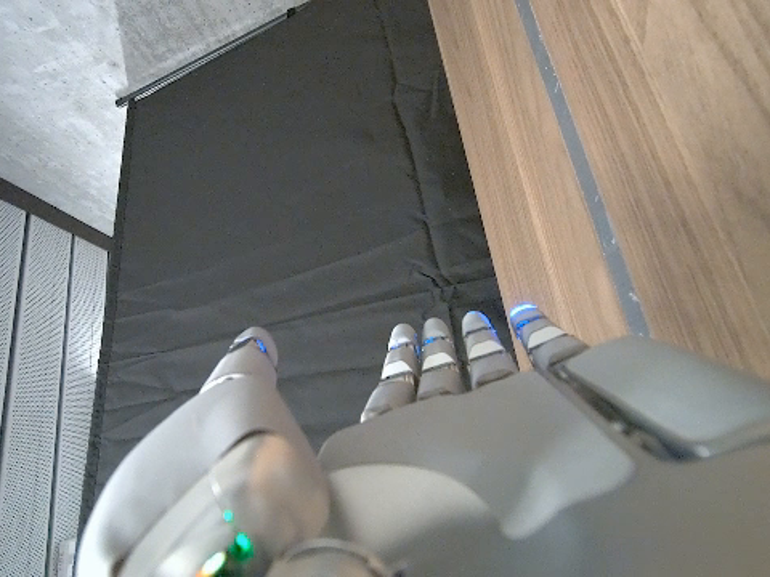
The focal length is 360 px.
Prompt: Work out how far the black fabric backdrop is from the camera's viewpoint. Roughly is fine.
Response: 76 centimetres.

